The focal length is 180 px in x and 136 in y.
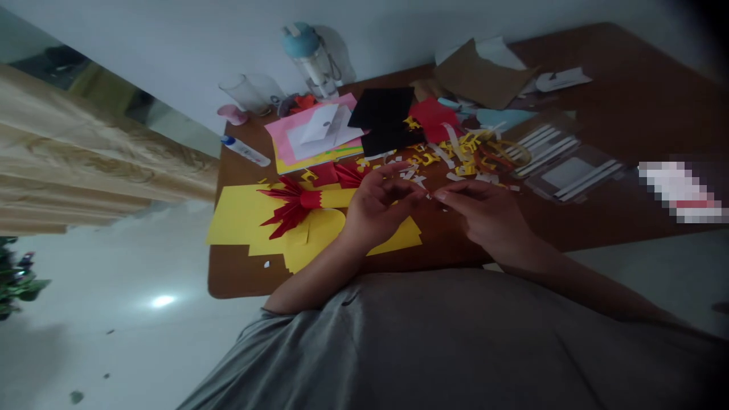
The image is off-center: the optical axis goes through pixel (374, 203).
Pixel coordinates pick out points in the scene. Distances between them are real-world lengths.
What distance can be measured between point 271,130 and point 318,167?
0.786ft

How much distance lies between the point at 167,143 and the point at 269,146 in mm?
421

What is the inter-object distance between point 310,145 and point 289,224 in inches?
11.67

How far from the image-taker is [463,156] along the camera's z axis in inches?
16.24

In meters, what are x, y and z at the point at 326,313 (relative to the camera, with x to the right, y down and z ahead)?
(-0.060, 0.183, 0.225)

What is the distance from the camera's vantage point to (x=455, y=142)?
1.358 ft

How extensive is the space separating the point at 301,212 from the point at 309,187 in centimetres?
8.8

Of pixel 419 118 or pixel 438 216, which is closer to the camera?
pixel 438 216

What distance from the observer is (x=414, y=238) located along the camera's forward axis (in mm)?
374

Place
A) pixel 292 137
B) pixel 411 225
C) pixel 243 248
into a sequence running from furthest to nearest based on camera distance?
pixel 292 137 → pixel 243 248 → pixel 411 225

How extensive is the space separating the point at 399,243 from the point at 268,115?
677mm

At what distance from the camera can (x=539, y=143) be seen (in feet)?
1.26

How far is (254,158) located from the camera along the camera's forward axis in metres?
0.47

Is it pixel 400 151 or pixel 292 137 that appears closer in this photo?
pixel 400 151

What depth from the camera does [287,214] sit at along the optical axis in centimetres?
40.8

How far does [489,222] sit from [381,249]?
8.89 inches

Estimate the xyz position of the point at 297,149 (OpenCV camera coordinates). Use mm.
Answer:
(-218, -204, 510)

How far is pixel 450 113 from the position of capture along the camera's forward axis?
432 mm

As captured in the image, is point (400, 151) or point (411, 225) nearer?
point (411, 225)

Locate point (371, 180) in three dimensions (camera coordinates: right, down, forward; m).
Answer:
(-0.004, -0.040, 0.227)

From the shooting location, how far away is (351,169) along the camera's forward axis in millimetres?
455

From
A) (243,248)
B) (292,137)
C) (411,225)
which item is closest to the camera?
(411,225)

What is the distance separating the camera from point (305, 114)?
20.80 inches
